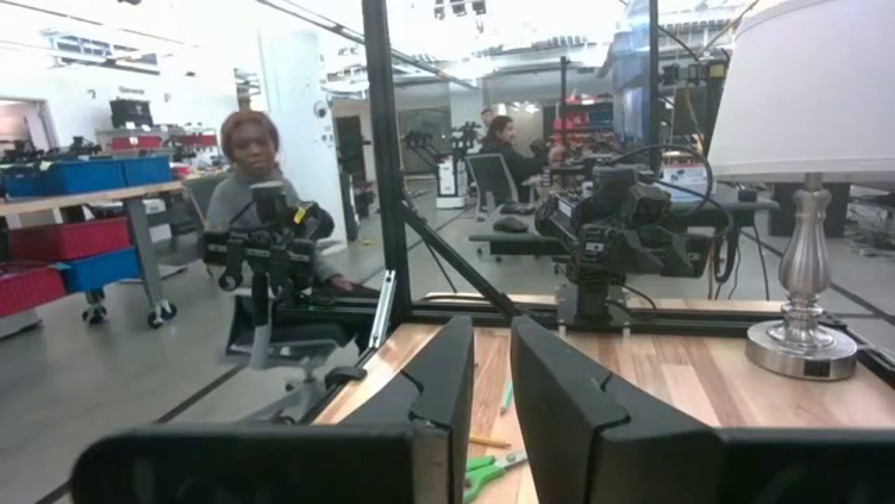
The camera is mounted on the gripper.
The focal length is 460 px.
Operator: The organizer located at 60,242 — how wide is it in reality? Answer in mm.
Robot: 202
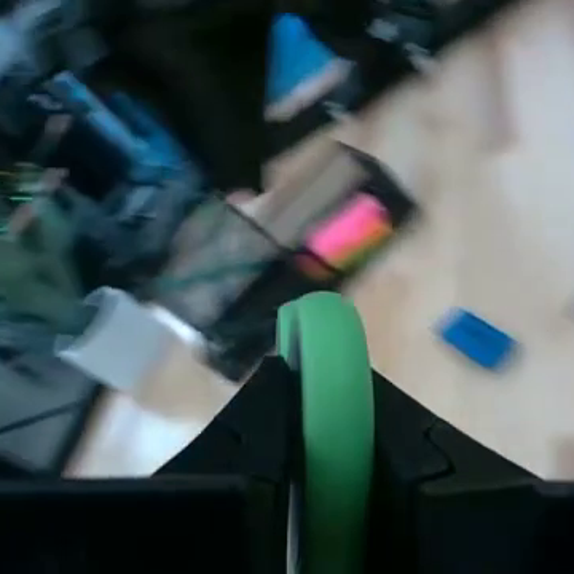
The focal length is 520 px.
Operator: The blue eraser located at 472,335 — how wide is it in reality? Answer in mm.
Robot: 23
